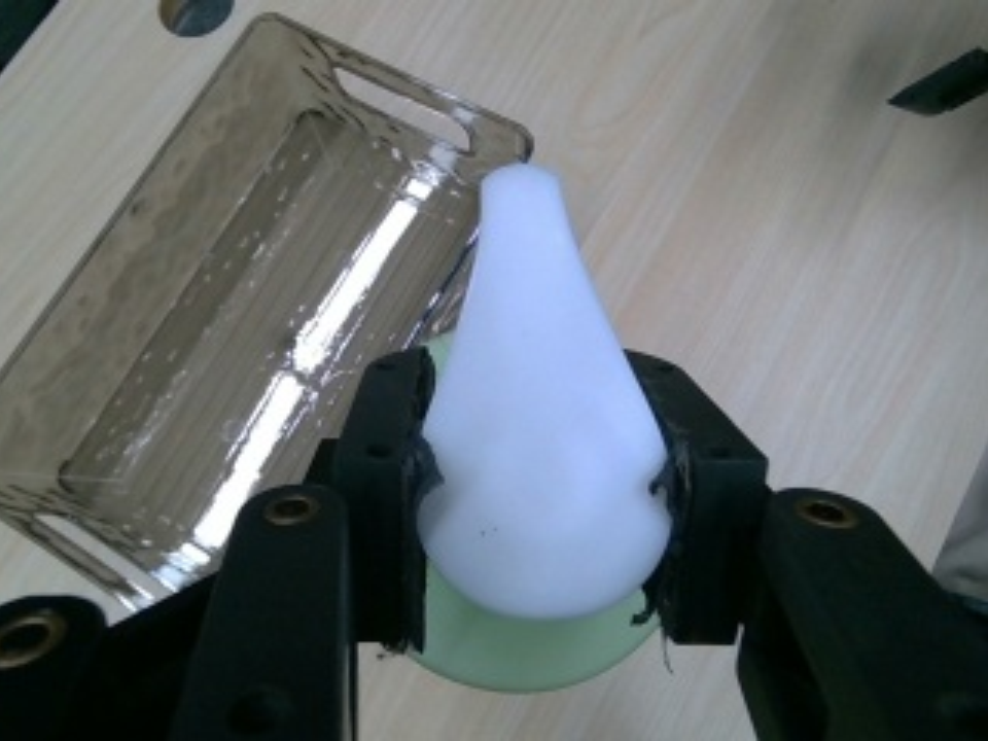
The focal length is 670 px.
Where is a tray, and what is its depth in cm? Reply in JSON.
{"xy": [270, 270], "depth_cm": 37.7}
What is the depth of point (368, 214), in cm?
38.2
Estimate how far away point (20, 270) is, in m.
0.391
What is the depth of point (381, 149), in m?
0.390
